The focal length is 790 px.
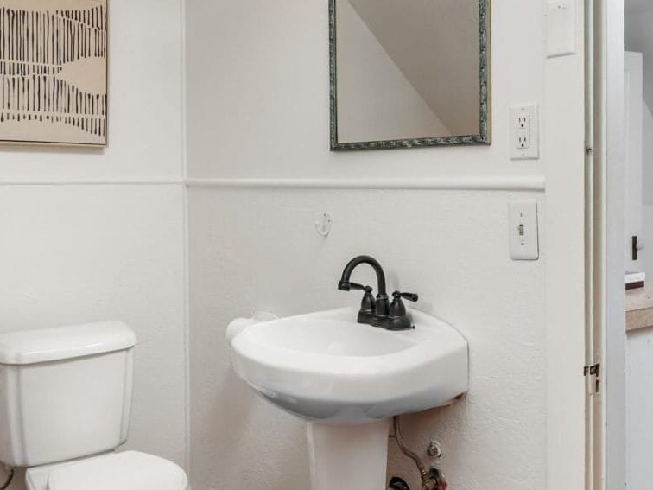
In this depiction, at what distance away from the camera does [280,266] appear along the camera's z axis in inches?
93.4

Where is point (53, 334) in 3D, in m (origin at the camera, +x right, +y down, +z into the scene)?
(-0.79, 0.26, 2.29)

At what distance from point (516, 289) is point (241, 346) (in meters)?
0.59

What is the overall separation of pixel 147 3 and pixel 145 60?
0.64ft

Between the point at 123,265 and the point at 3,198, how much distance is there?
1.50 ft

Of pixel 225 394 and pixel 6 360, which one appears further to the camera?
pixel 225 394

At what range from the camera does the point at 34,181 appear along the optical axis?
8.12ft

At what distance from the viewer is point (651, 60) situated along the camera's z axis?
443 cm

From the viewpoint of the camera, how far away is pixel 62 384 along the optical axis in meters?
2.22

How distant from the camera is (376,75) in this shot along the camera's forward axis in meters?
1.98

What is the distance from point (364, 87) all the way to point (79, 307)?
48.5 inches

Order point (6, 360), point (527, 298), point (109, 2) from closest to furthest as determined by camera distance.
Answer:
point (527, 298) < point (6, 360) < point (109, 2)

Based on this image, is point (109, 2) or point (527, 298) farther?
point (109, 2)

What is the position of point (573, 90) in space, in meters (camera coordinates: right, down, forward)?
(0.47, -0.30, 1.49)

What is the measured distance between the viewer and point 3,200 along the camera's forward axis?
242 cm

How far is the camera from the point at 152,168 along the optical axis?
272 centimetres

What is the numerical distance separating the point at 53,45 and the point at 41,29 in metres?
0.06

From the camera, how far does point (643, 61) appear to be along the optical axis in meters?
4.46

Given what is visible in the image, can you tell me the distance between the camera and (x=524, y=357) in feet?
5.42

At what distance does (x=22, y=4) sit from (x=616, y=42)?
5.84 feet

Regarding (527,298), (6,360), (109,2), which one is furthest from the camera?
(109,2)

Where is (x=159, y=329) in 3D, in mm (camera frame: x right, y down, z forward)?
(-587, 291, 2773)

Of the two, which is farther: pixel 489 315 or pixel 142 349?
pixel 142 349
